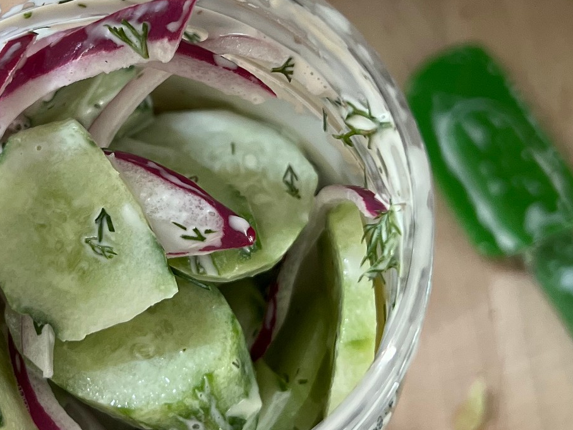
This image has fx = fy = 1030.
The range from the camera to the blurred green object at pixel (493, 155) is 9.0in.
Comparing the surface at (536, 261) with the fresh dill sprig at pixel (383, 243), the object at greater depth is the surface at (536, 261).
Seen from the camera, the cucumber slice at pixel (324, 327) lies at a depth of 6.0in.
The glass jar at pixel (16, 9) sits 6.4in from the camera.
